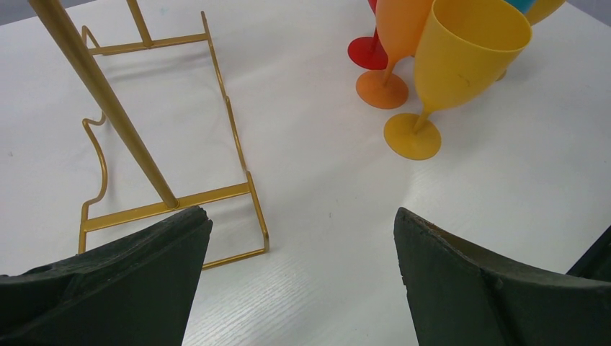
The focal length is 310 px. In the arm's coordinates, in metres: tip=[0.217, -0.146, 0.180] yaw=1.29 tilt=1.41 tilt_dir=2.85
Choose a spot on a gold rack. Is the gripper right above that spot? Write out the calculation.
Gold rack: pixel (52, 14)
Going straight down, the gripper lands at: (293, 285)
Offset right in the image ≈ -0.103 m
Offset up in the image ≈ 0.057 m
Image right, in the arm's axes = (cos(yaw), sin(yaw)) = (cos(1.29), sin(1.29)) = (0.277, 0.961)
Image up, in the arm's axes = (-sin(yaw), cos(yaw)) = (-0.961, 0.277)
Move = offset right × image right + offset up × image up = -0.103 × (0.277, 0.961) + 0.057 × (-0.961, 0.277) = (-0.083, -0.083) m
Target = tip + move = (0.217, -0.146) + (-0.083, -0.083) = (0.134, -0.229) m
Length of the move = √((-0.083)² + (-0.083)²) = 0.117 m
Lined up (within 0.02 m)? 0.117 ≥ 0.02, so no
